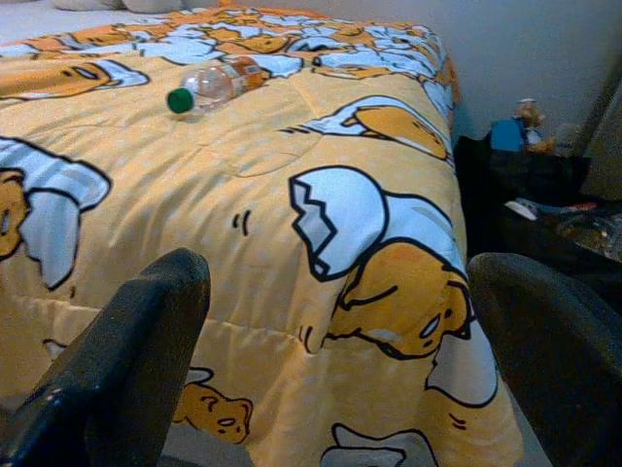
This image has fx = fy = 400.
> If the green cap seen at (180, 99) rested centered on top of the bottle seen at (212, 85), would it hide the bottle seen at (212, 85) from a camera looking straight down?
no
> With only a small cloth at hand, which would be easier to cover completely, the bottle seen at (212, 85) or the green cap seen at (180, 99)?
the green cap
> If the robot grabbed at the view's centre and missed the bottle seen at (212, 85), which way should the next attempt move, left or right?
left
